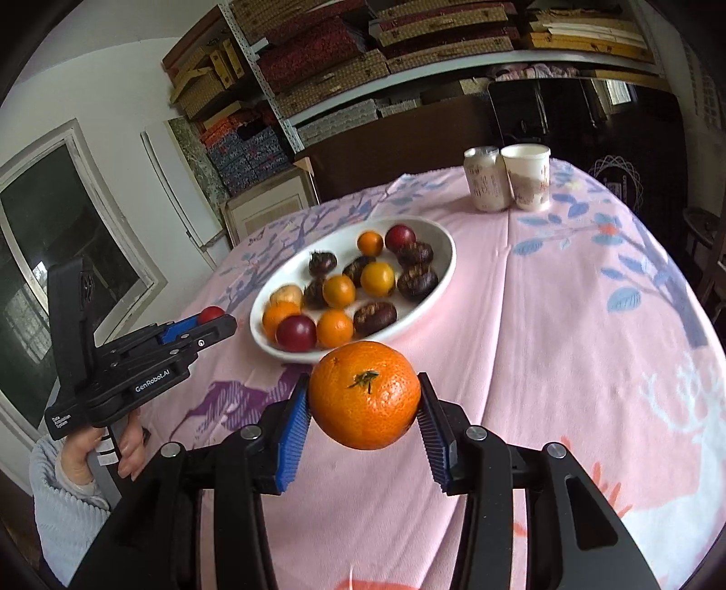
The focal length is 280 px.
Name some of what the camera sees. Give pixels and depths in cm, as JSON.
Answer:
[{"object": "bench", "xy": [567, 344], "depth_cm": 17.3}]

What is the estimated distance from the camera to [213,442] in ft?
0.797

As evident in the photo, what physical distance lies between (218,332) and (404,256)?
0.697ft

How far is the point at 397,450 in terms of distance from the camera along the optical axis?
179mm

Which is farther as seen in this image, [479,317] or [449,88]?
[449,88]

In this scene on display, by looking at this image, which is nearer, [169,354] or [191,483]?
[191,483]

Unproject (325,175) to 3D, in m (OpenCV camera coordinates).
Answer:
(-0.186, -0.632, 1.202)

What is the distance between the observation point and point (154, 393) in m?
0.127

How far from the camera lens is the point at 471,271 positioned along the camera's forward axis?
11.31 inches

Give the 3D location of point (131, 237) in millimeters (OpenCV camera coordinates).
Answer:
(-1191, -370, 1018)

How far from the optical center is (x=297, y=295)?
0.333 meters

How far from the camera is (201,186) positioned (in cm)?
133.5

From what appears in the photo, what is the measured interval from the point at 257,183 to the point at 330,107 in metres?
0.565

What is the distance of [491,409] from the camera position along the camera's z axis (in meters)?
0.171

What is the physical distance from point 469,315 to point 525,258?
0.100 m

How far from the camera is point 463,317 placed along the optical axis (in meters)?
0.246

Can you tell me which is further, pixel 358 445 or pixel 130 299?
pixel 130 299

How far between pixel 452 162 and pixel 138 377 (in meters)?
1.190
